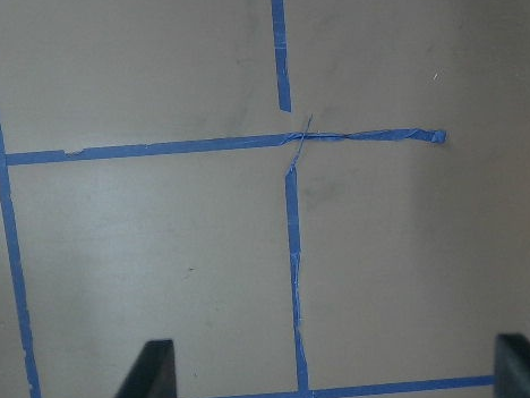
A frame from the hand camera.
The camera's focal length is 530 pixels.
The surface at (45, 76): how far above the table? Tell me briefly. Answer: Its height is 0.0 cm.
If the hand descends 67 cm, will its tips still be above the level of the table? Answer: No.
